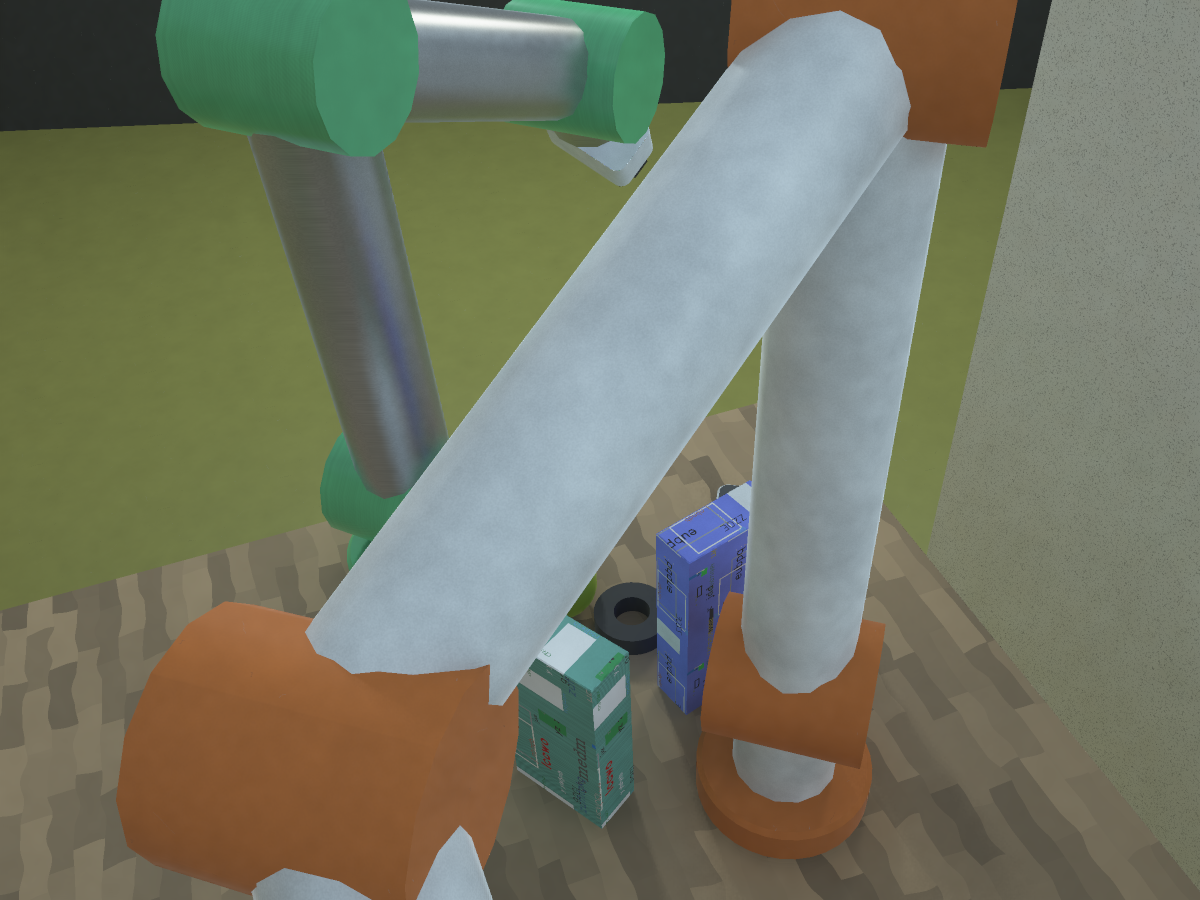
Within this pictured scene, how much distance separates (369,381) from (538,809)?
0.353 meters

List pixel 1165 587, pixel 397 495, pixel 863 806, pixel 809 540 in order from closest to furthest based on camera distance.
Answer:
1. pixel 809 540
2. pixel 863 806
3. pixel 397 495
4. pixel 1165 587

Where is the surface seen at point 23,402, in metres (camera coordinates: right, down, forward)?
(-1.361, -0.112, 2.614)

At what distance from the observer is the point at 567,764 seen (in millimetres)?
812

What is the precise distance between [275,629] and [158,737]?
0.053m

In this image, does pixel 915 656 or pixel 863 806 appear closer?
pixel 863 806

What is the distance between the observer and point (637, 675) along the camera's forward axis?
944 mm

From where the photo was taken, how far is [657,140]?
3491 millimetres

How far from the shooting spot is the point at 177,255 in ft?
10.128

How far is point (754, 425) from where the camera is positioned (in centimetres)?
118.1

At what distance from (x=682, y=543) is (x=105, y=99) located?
355.1 cm

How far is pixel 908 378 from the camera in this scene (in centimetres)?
254.5

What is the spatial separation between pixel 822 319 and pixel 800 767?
1.236 feet

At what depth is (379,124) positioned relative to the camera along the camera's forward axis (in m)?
0.700

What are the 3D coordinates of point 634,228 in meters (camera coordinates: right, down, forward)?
(0.013, -0.085, 0.424)

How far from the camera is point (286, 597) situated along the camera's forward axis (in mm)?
1026

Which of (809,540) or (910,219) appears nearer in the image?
(910,219)
